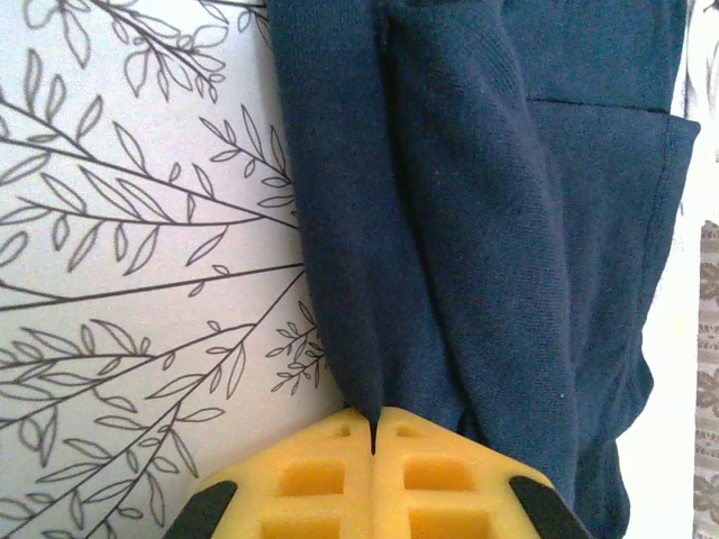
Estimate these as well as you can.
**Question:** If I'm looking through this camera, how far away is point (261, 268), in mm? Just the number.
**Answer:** 79

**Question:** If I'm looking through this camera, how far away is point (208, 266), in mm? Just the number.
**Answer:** 71

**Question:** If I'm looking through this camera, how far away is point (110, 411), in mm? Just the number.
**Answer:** 62

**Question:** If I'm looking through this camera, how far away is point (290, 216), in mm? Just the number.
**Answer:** 83

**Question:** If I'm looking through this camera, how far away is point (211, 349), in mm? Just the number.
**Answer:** 72

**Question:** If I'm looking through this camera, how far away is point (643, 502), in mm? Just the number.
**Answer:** 318

